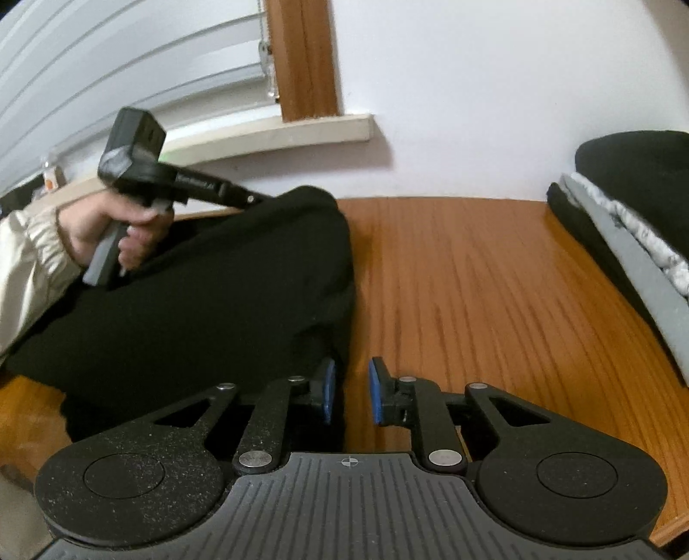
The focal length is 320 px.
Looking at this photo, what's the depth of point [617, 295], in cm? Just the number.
22.1
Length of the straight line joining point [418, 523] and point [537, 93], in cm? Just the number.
45.6
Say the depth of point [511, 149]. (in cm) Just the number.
36.3
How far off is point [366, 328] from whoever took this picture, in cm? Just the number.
23.2
